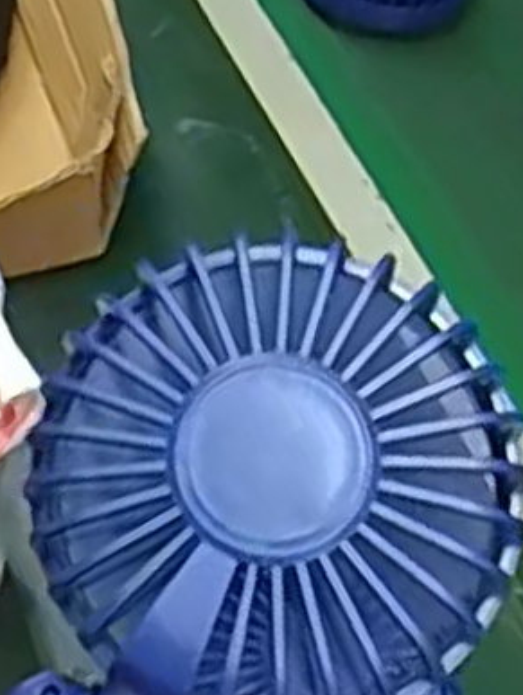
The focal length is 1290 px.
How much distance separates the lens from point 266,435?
21.3 centimetres

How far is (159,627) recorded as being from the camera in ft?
0.677

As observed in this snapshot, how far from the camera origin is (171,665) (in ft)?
0.682

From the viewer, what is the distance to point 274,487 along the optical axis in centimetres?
21.1

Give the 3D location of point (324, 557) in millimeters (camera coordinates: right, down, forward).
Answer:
(10, 34, 209)

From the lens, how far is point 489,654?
426mm

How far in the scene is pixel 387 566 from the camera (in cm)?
21.3

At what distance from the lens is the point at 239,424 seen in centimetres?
21.4

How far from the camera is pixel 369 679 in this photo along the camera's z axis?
0.225m

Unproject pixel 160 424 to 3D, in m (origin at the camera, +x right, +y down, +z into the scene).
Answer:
(-0.017, 0.013, 0.214)

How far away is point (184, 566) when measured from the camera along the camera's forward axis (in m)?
0.207
